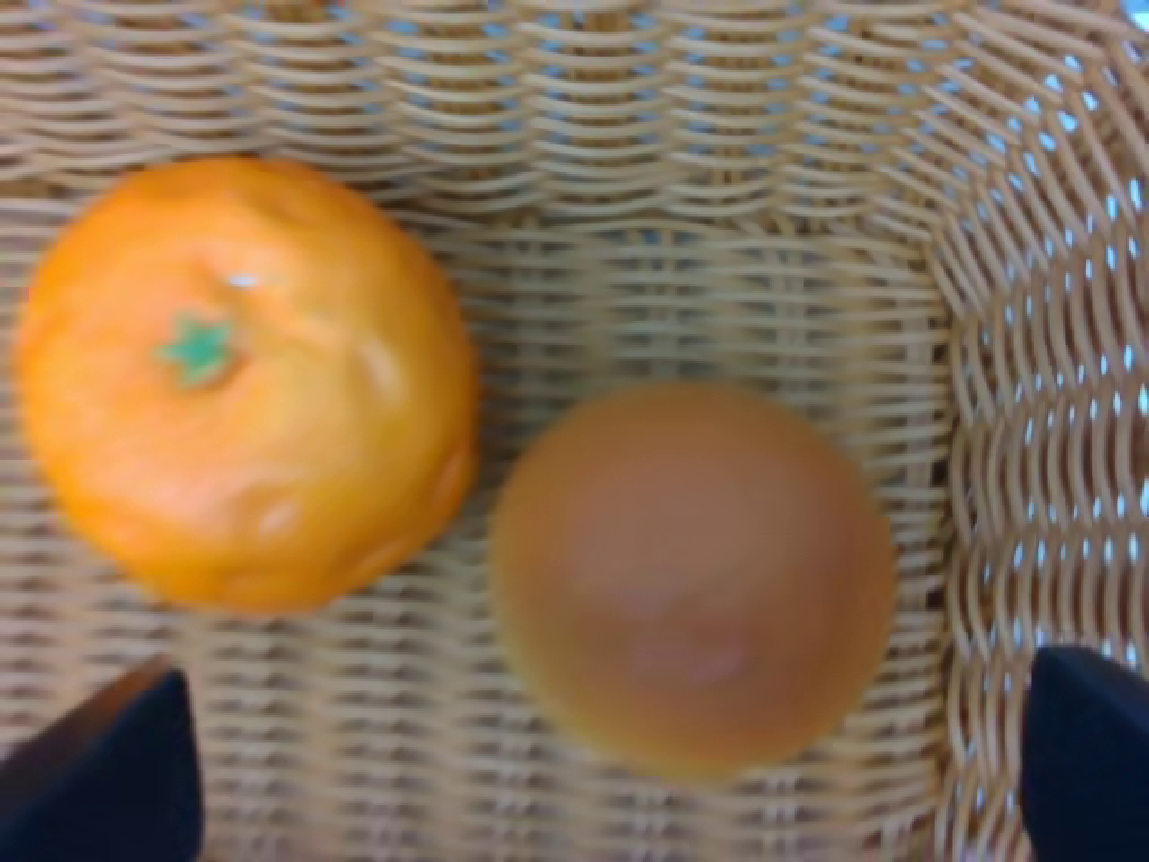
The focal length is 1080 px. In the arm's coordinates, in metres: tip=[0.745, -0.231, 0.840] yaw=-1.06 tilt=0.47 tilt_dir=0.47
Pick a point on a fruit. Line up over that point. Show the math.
Fruit: at (248, 381)
Spot straight below the gripper: (594, 658)
Gap right in the image ≈ -0.052 m
Gap up in the image ≈ 0.043 m
Image right, in the arm's axes = (cos(yaw), sin(yaw)) = (cos(-1.06), sin(-1.06)) = (0.489, -0.872)
Image up, in the arm's axes = (-sin(yaw), cos(yaw)) = (0.872, 0.489)
Move = gap right × image right + gap up × image up = -0.052 × (0.489, -0.872) + 0.043 × (0.872, 0.489) = (0.012, 0.066) m
New position = tip + move = (0.745, -0.231) + (0.012, 0.066) = (0.757, -0.165) m
Distance to move = √(0.012² + 0.066²) = 0.067 m
Lined up before the move (within 0.02 m)? 0.067 ≥ 0.02, so no
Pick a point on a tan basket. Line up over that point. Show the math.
Tan basket: at (868, 211)
Spot straight below the gripper: (594, 658)
Gap right in the image ≈ 0.058 m
Gap up in the image ≈ 0.082 m
Image right, in the arm's axes = (cos(yaw), sin(yaw)) = (cos(-1.06), sin(-1.06)) = (0.489, -0.872)
Image up, in the arm's axes = (-sin(yaw), cos(yaw)) = (0.872, 0.489)
Move = gap right × image right + gap up × image up = 0.058 × (0.489, -0.872) + 0.082 × (0.872, 0.489) = (0.100, -0.010) m
New position = tip + move = (0.745, -0.231) + (0.100, -0.010) = (0.845, -0.241) m
Distance to move = √(0.100² + (-0.010)²) = 0.100 m
Lined up before the move (within 0.02 m)? 0.100 ≥ 0.02, so no
